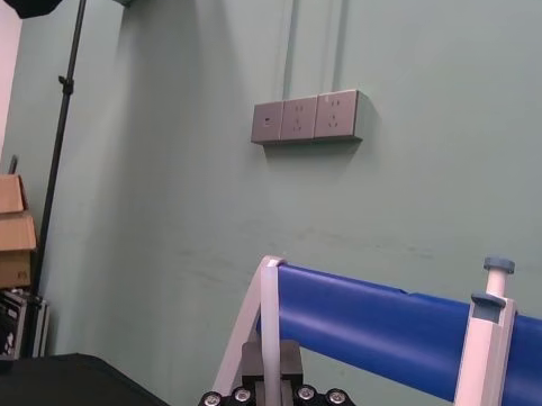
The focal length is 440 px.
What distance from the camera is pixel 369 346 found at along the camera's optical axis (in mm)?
355

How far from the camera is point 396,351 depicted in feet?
1.122

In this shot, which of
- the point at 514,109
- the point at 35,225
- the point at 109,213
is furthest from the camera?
the point at 35,225

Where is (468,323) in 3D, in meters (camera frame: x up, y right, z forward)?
(-0.078, 0.127, 0.294)

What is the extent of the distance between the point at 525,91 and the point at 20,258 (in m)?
1.765

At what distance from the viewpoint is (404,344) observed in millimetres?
341

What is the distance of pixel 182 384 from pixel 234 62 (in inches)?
32.53

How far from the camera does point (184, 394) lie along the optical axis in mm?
1103

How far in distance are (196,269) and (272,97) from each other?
470 mm

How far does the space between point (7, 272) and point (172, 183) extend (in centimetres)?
94.7

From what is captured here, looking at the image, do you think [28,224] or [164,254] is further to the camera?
[28,224]

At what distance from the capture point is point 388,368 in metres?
0.341

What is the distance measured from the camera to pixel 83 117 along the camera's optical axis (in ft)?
5.551

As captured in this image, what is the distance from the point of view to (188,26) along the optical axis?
127.3 cm

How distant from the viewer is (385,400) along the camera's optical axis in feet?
2.458

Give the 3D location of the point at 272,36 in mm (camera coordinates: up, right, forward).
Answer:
(391, 3, 1035)

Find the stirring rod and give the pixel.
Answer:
[271,371]

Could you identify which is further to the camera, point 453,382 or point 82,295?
point 82,295
